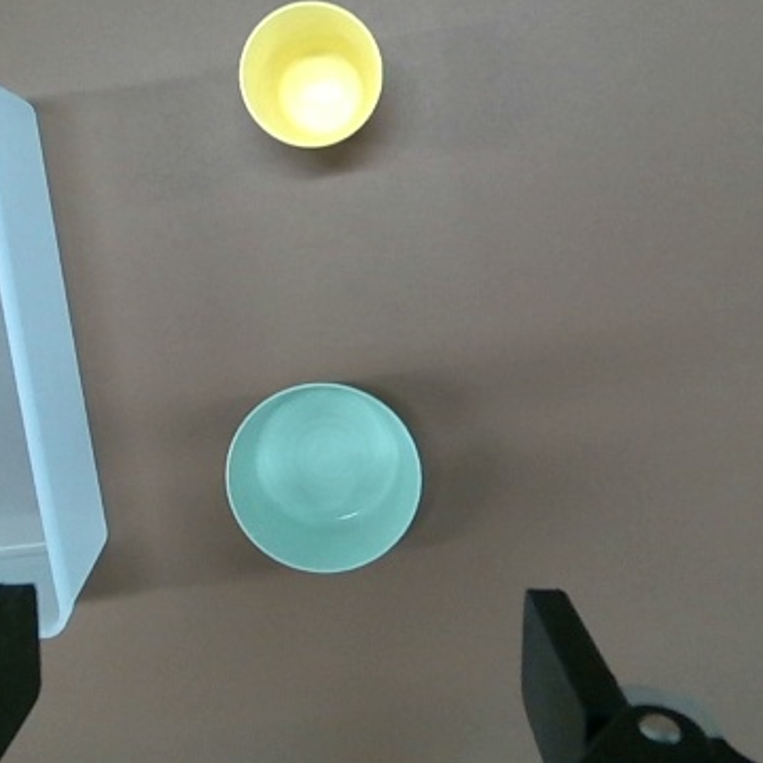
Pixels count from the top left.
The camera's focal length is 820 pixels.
Q1. Is the direct distance between the cup and the gripper's fingertips over 200 millimetres?
(a) Yes
(b) No
A1. (a)

Q2. In the image, to move the bowl at <325, 480> to the cup, is the direction down or up?
(a) down
(b) up
A2. (b)

